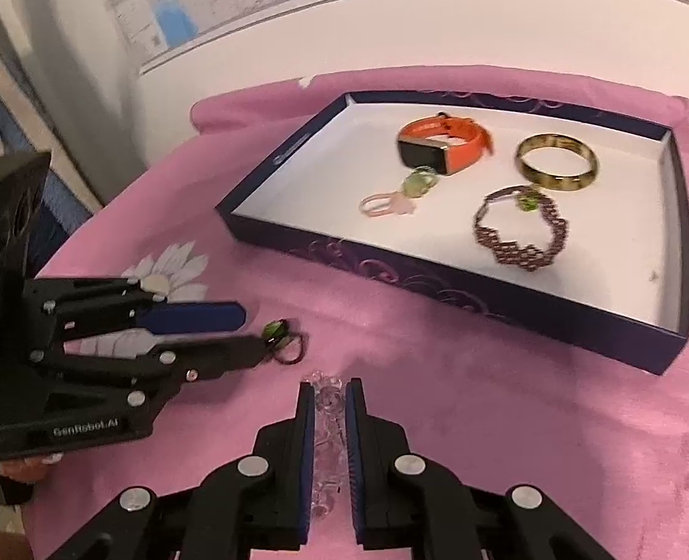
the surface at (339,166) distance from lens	30.6 cm
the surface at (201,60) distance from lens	52.2 cm
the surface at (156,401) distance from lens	13.2 cm
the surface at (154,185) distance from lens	44.5 cm
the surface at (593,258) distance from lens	17.5 cm
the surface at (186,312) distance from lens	18.8 cm
